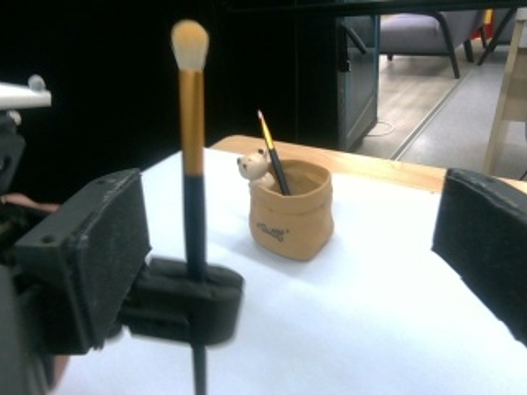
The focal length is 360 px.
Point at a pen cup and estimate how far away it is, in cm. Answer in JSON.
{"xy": [292, 224], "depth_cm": 32.2}
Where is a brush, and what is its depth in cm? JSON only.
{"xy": [277, 170], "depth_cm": 35.5}
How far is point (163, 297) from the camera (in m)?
0.13
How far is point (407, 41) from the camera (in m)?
3.07
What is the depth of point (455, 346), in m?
0.25
